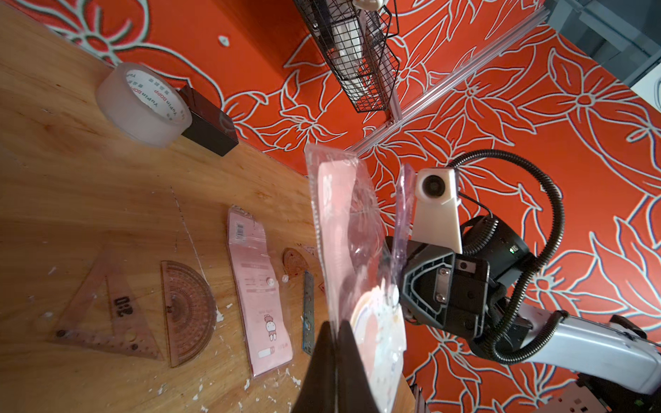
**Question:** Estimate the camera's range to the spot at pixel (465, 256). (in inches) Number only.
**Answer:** 9.3

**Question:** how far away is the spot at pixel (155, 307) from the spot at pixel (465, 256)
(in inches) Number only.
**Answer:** 12.1

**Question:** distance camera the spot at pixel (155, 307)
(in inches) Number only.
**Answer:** 9.3

